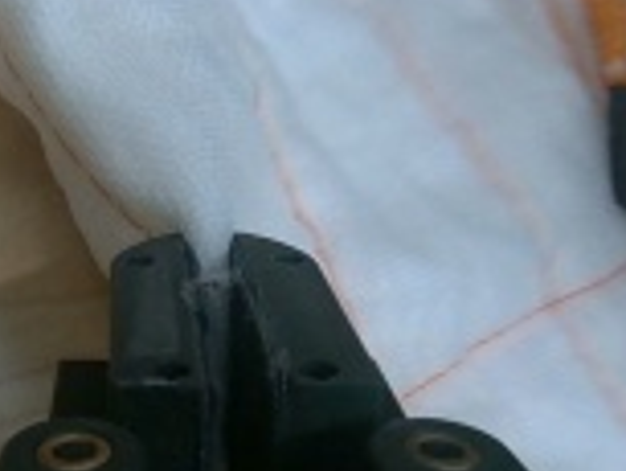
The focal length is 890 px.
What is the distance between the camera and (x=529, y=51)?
187 mm

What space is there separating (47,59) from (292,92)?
5.6cm

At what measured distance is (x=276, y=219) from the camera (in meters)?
0.12

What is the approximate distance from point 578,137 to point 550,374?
5.5 centimetres

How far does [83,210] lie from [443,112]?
0.255 ft

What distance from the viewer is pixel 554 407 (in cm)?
14.0

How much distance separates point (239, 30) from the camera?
151 mm

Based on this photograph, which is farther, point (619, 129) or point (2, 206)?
point (619, 129)

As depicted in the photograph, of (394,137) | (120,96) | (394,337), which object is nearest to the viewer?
(120,96)

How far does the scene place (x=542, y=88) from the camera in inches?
7.22

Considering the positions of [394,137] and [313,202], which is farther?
[394,137]

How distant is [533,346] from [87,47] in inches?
3.24

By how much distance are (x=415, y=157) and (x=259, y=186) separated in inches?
1.72

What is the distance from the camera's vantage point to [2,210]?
0.12 meters

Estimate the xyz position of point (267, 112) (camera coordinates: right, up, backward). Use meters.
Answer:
(-0.008, 0.019, -0.141)

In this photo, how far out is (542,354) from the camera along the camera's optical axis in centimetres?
14.6

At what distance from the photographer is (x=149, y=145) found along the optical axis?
10.5 cm

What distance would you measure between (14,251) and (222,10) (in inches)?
2.05

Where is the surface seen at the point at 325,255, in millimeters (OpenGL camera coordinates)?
(1, -3, -128)

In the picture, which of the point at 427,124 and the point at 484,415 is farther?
the point at 427,124

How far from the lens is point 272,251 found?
10.0 cm

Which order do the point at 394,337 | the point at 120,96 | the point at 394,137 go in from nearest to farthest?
the point at 120,96 → the point at 394,337 → the point at 394,137

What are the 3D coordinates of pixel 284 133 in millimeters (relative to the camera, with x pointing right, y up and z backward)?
(-5, 16, -141)
